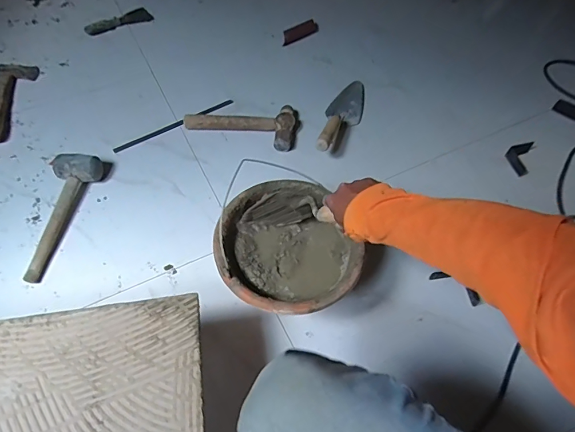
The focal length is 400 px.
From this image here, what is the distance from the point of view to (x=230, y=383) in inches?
29.38

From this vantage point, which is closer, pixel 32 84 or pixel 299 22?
pixel 32 84

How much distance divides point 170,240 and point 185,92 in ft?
1.609

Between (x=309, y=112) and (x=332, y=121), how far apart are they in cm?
12.4

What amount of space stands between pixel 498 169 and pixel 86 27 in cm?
130.0

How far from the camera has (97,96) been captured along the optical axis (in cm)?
114.7

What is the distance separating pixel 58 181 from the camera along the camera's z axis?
38.48 inches

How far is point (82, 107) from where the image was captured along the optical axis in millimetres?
1124

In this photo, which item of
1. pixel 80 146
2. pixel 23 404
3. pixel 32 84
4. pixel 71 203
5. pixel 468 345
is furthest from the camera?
pixel 32 84

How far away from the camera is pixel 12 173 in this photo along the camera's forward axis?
3.243 ft

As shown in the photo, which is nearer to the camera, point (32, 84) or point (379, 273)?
point (379, 273)

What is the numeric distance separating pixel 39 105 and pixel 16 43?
0.320 metres

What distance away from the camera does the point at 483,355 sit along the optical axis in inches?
29.82

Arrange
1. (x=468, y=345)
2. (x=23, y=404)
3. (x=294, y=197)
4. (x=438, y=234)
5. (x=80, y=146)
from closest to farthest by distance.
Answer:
(x=438, y=234), (x=23, y=404), (x=294, y=197), (x=468, y=345), (x=80, y=146)

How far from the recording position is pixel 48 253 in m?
0.859

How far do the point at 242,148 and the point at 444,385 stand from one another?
710 mm

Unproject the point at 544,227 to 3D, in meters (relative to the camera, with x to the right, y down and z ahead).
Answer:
(0.218, 0.010, 0.337)

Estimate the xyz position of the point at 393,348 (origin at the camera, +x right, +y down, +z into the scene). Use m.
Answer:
(0.216, 0.269, 0.798)

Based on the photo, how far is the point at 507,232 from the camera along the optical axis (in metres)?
0.360

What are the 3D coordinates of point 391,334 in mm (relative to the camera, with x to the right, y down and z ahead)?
(211, 242, 802)

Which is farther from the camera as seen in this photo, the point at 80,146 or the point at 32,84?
the point at 32,84

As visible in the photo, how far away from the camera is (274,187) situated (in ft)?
2.543

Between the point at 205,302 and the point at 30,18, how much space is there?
1.190m
